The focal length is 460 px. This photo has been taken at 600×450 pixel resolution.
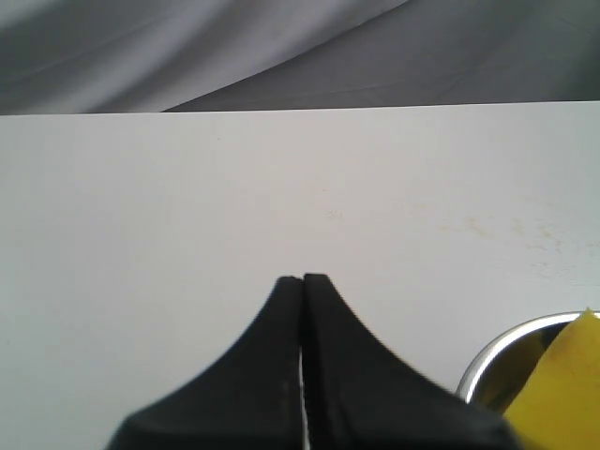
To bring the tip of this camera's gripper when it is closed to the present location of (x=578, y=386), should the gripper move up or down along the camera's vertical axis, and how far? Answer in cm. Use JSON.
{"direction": "down", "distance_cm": 5.8}

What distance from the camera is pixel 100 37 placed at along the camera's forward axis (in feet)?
3.480

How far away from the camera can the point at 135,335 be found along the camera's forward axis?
0.347 m

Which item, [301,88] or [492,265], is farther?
[301,88]

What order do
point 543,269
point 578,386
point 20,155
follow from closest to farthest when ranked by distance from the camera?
point 578,386 → point 543,269 → point 20,155

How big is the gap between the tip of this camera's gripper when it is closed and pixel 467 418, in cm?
6.7

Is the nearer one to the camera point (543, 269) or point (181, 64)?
point (543, 269)

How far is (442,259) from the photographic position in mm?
402

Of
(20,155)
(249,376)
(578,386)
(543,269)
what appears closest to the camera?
(249,376)

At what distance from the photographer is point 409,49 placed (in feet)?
3.708

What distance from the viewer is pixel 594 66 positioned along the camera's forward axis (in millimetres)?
1142

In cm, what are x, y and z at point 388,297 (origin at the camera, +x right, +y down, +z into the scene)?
(7.2, 7.4, 36.7)

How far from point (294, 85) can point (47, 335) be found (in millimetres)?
923

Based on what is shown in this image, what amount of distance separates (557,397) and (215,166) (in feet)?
1.360

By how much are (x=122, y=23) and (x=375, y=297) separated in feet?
3.105

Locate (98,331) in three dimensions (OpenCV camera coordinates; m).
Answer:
(-0.150, 0.095, 0.350)

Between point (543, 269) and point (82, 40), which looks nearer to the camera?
point (543, 269)

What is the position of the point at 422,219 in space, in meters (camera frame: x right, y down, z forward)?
(0.121, 0.015, 0.449)

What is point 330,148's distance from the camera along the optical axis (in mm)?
578

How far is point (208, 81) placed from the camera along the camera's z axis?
1.125 m

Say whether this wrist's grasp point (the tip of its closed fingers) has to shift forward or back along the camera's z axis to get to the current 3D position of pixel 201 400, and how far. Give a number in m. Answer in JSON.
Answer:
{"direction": "back", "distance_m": 0.058}

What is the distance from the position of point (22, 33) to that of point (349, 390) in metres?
1.234

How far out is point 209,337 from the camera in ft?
1.121

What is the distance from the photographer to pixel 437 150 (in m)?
0.565

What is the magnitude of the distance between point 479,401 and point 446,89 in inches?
41.32

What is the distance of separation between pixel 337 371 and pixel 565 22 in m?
1.275

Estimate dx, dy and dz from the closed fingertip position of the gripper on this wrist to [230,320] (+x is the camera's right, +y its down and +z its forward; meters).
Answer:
(-0.054, 0.057, 0.235)
